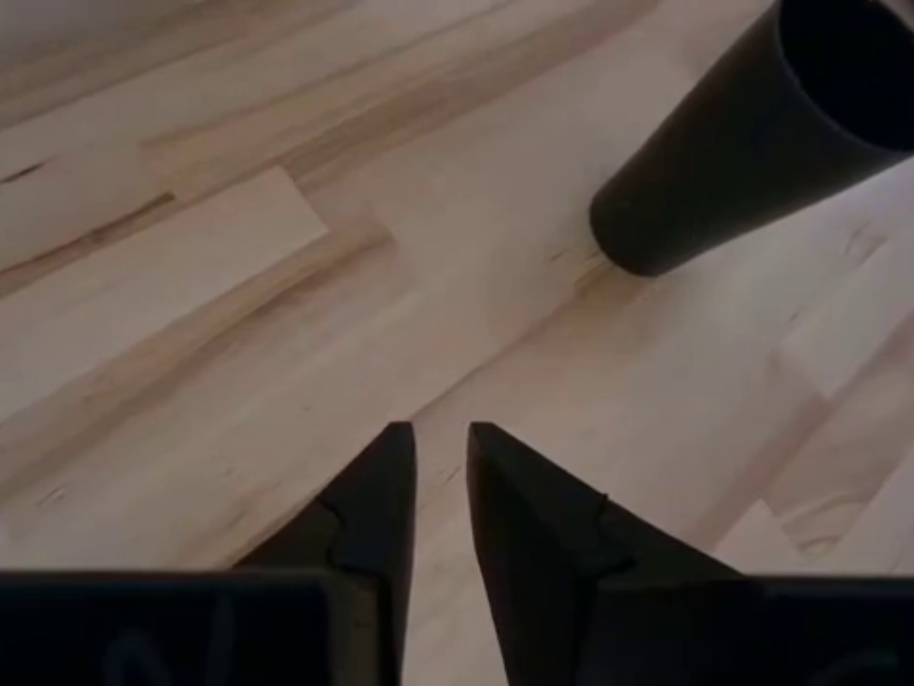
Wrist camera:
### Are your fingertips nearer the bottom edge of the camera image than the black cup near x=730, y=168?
yes

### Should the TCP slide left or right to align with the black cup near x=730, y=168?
right

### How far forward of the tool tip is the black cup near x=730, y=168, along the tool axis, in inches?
6.5

